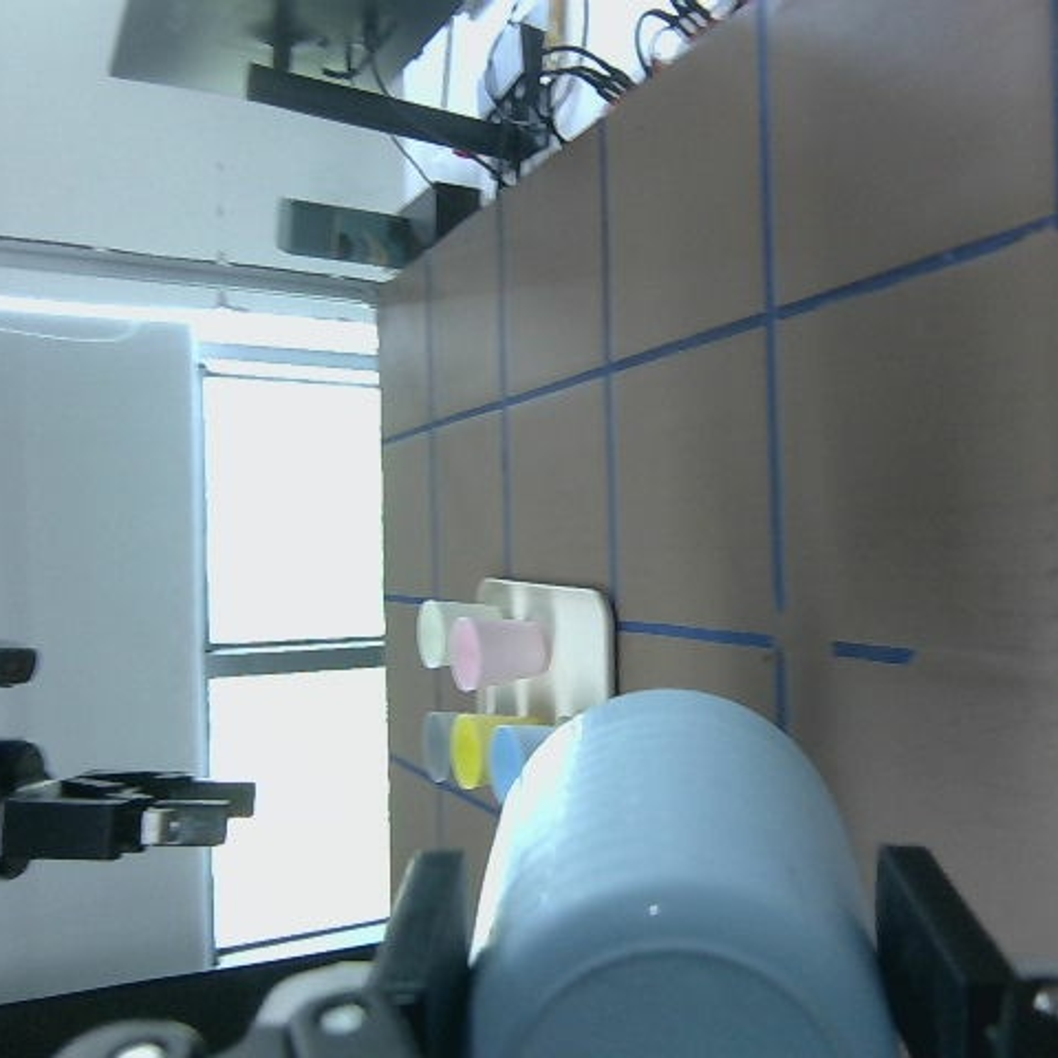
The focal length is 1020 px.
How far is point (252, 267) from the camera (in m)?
1.419
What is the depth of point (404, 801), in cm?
148.8
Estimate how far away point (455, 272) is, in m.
1.284
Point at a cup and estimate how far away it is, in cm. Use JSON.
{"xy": [490, 651], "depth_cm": 102.1}
